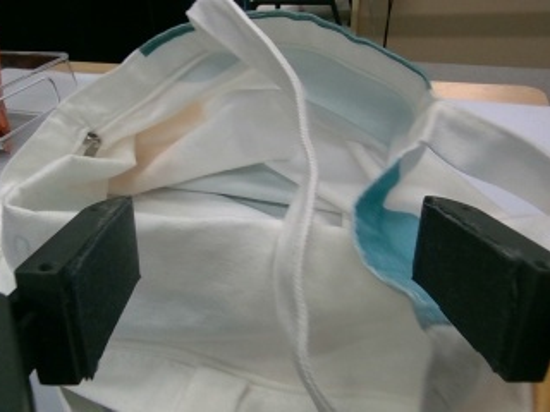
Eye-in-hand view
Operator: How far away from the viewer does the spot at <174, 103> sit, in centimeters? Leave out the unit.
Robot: 26.7
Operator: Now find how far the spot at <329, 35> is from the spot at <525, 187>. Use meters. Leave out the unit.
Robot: 0.125
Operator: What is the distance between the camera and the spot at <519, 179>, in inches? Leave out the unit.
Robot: 6.3
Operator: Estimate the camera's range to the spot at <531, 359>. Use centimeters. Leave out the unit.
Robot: 7.1
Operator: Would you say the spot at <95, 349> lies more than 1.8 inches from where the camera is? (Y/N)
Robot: Y.
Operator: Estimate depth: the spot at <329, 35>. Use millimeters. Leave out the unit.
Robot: 209
